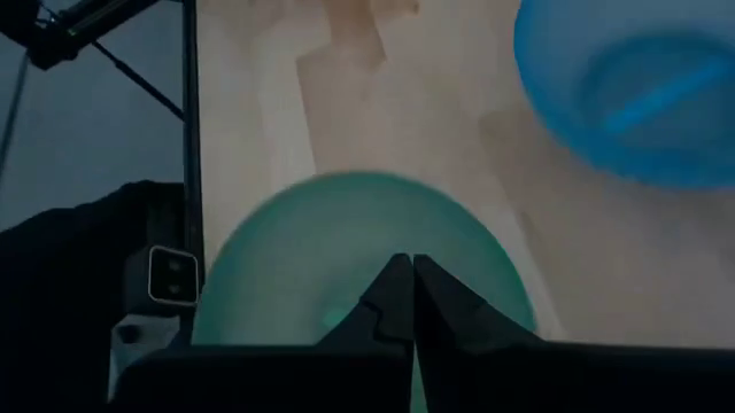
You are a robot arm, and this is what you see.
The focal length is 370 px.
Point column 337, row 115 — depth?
Close to 13 in.
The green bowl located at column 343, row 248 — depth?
Close to 11 in.
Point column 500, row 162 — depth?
Close to 10 in.
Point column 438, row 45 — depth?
Close to 12 in.
